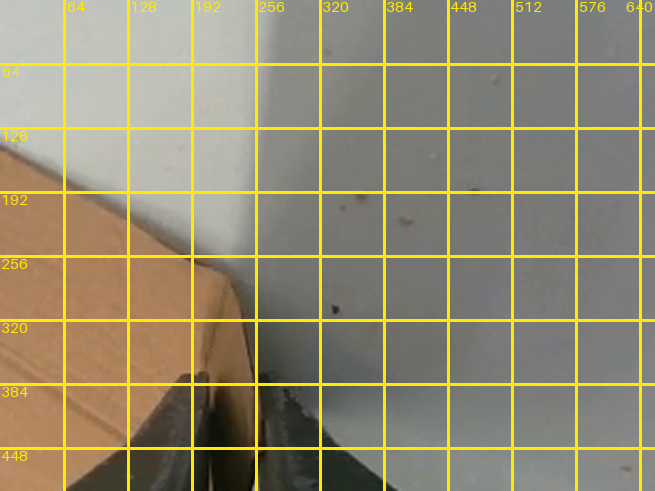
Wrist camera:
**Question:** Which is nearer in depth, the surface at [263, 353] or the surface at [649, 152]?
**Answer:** surface at [649, 152]

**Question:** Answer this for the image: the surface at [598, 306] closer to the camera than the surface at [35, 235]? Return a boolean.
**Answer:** True

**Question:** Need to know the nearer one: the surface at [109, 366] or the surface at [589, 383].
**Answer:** surface at [589, 383]

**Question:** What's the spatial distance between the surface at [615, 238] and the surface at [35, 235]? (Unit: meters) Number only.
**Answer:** 0.112

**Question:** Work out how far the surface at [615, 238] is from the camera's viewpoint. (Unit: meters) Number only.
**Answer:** 0.119

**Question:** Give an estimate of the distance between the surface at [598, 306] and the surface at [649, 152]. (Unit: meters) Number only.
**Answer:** 0.023

